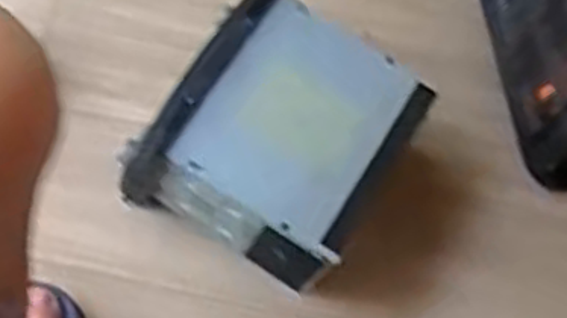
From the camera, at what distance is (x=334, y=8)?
2.902ft

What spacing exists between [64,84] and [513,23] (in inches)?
16.22

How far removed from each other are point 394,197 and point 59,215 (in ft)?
0.938

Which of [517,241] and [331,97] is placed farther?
[517,241]

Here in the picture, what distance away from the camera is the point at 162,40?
85.3 centimetres

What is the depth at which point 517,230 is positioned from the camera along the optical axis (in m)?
0.829

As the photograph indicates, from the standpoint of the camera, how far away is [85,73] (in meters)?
0.824

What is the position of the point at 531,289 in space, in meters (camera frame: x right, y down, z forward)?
(0.209, 0.111, 0.816)

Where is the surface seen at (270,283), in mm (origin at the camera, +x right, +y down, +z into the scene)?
(-11, 104, 785)

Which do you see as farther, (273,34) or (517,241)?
(517,241)

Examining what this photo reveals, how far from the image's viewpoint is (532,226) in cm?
83.4

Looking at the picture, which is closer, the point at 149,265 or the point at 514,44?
the point at 149,265

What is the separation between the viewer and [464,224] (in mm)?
822

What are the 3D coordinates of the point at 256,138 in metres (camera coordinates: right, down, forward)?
(-0.020, -0.016, 0.717)

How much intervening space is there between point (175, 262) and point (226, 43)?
0.622ft

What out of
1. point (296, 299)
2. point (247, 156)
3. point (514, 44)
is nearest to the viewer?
point (247, 156)

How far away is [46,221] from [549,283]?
16.94 inches

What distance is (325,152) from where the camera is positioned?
720 mm

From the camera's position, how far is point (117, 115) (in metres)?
0.812

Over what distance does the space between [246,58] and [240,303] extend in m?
0.205

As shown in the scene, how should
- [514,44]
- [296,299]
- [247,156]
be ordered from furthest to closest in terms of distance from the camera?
[514,44] > [296,299] > [247,156]

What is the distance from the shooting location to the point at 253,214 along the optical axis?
70.5 centimetres

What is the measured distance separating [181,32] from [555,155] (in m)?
0.346
